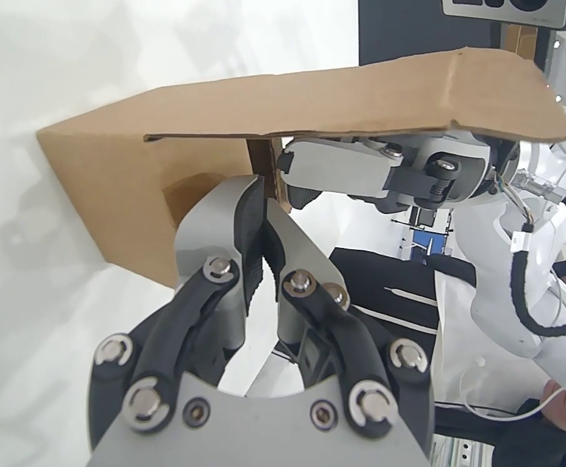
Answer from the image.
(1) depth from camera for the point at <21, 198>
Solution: 0.122 m
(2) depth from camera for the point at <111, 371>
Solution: 0.071 m
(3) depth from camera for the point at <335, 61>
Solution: 0.399 m
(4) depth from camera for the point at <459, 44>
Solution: 0.831 m
